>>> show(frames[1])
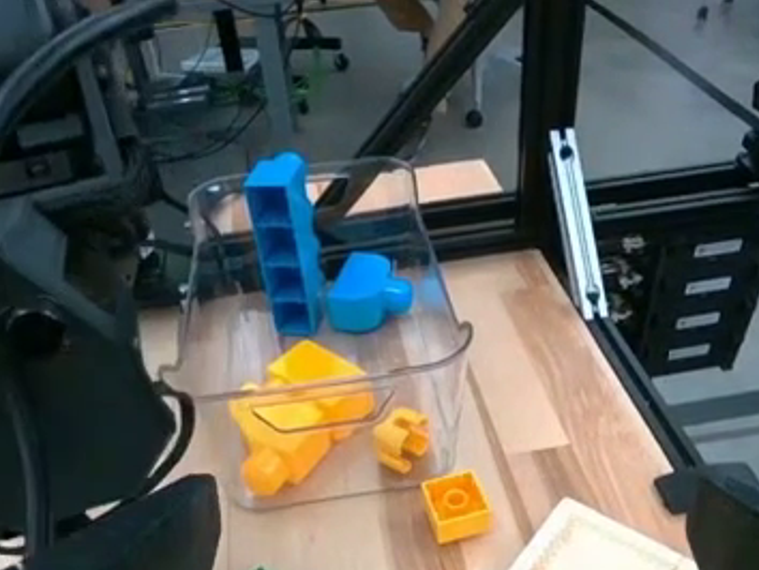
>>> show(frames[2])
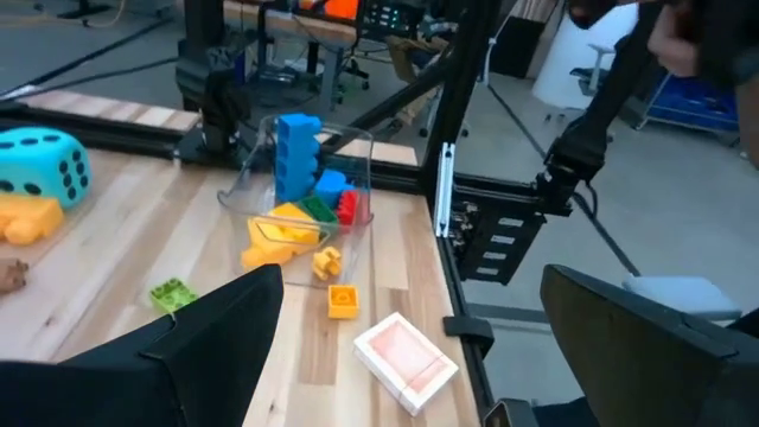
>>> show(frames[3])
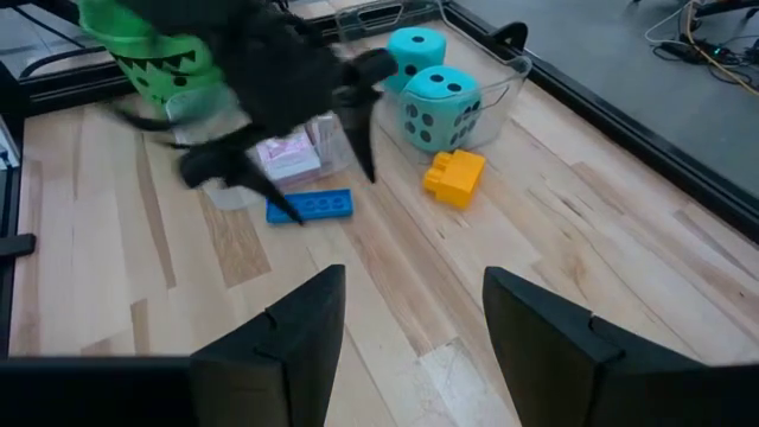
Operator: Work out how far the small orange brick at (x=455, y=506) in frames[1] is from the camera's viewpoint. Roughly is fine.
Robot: 40 cm.
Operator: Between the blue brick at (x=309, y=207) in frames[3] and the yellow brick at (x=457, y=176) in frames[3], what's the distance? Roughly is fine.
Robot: 17 cm.
